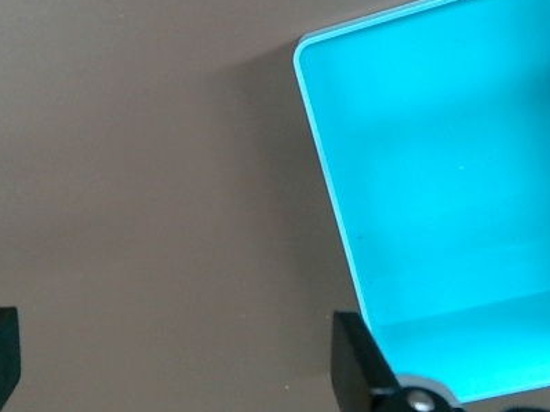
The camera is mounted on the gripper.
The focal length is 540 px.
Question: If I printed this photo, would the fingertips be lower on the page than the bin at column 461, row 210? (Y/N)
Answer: Y

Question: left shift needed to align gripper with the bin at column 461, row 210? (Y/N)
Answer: N

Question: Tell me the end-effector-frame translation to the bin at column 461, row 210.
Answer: 238 millimetres right, 52 millimetres down, 317 millimetres forward

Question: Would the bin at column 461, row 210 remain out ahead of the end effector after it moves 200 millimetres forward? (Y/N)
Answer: Y

